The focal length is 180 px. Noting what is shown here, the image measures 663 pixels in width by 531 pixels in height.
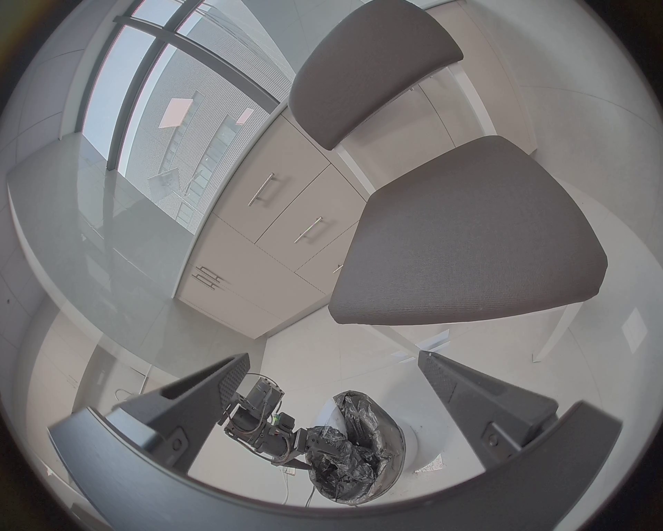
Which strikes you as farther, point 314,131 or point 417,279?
point 314,131

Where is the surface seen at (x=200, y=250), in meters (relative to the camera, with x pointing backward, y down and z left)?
(-0.725, -0.071, 0.618)

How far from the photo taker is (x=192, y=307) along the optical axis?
1.013 m

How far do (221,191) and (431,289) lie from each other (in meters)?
0.700

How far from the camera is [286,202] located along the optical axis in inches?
23.87

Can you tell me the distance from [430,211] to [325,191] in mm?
417

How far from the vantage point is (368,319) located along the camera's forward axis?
23.4cm

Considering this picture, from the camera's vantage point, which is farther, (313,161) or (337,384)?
(337,384)

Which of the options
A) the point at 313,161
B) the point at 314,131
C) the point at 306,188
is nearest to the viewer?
the point at 314,131

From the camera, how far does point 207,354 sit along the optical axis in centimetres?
93.1

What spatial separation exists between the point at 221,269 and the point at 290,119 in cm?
72.9

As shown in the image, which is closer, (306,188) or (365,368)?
(306,188)

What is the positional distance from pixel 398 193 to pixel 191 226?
1.537 m

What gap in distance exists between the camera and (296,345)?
3.419 ft

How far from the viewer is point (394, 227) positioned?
292mm

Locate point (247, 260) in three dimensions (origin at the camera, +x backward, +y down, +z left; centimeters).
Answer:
(-77.4, -2.2, 38.4)

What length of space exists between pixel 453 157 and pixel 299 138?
16.75 inches

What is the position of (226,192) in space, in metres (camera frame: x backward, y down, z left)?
(-0.565, -0.265, 0.384)

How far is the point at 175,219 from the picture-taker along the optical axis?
114.7 cm

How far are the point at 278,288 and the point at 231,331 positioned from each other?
2.107 feet

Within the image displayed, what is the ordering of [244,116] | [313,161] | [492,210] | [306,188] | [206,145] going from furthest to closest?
[206,145], [244,116], [306,188], [313,161], [492,210]

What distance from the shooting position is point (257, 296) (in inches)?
36.76

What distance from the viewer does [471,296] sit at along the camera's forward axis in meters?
0.137
